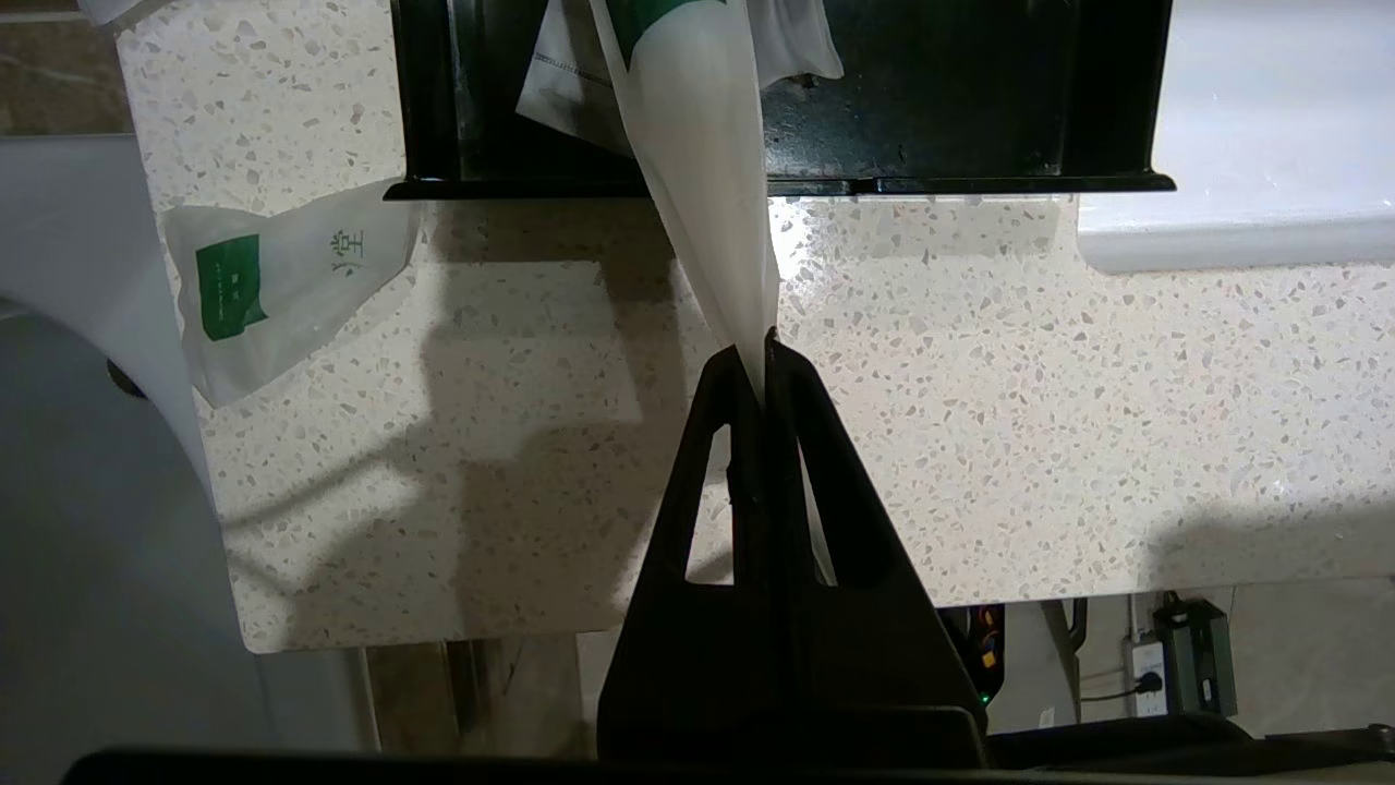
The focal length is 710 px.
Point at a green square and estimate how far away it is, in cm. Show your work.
Pixel: (230, 260)
Endpoints: (226, 241), (235, 335)
Size in the image = √((235 − 226)² + (335 − 241)²) = 94 px
True size ≈ 2.8 cm
Depth = focal length × true size ÷ size in the image = 710 × 2.8 ÷ 94 = 21.1 cm
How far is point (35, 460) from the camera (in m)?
0.87
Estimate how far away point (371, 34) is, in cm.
22.6
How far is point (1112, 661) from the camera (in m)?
1.24
